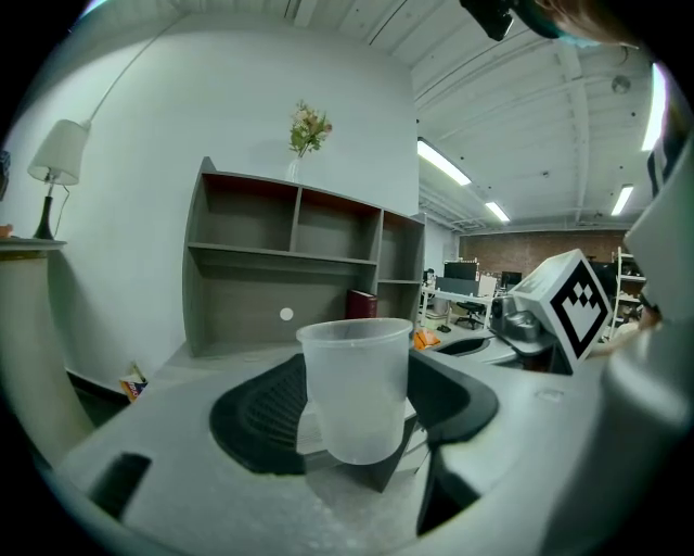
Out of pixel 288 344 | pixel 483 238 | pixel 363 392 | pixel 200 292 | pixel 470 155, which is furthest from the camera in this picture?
pixel 483 238

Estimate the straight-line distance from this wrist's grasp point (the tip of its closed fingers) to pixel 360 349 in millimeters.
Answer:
50

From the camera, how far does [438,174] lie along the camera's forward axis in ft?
7.893

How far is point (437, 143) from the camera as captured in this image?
1753 millimetres

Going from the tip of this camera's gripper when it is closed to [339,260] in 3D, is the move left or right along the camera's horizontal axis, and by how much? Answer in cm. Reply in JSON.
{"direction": "left", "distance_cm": 4.1}

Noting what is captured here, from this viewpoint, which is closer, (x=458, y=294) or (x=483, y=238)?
(x=458, y=294)

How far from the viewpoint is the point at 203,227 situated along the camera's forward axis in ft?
1.369

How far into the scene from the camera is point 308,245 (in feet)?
2.034

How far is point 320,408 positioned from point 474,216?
16.980 feet

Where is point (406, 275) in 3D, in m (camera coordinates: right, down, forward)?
(0.285, -0.009, 0.803)

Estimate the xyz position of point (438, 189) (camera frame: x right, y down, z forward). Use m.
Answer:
(1.818, -1.796, 2.883)

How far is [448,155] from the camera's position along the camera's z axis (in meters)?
1.929

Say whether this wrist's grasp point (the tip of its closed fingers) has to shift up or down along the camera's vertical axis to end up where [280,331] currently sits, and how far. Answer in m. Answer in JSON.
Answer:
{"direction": "down", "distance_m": 0.160}

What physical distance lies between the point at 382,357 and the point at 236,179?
583mm

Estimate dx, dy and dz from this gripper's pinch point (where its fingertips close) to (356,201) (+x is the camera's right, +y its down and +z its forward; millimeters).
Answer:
(15, -320, 437)

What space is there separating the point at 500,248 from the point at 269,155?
5.533m

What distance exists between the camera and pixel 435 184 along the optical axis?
2.720m

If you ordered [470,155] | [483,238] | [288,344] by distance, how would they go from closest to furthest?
[288,344] < [470,155] < [483,238]

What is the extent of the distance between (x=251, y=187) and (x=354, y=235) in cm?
43.9

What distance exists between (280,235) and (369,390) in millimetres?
602

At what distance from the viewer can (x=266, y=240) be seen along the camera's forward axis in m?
0.547

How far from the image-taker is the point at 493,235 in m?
3.775

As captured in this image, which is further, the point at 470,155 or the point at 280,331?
the point at 470,155

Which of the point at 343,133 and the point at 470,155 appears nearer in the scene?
the point at 343,133

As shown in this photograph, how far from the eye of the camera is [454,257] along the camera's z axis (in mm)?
4694

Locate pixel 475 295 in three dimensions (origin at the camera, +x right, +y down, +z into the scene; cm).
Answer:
(185.7, 28.0, 206.8)

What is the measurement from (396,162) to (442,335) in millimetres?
2730
